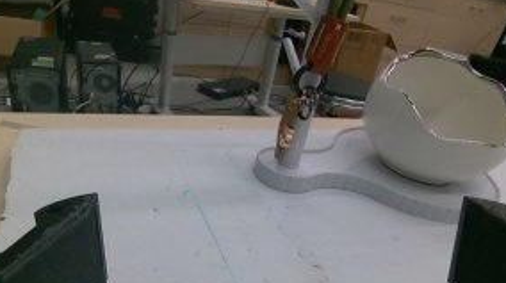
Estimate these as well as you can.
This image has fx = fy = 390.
**Question:** The bowl near [444, 121]: how wide?
**Answer:** 123 mm

**Question:** i need the depth for the bowl near [444, 121]
**Answer:** 402 mm

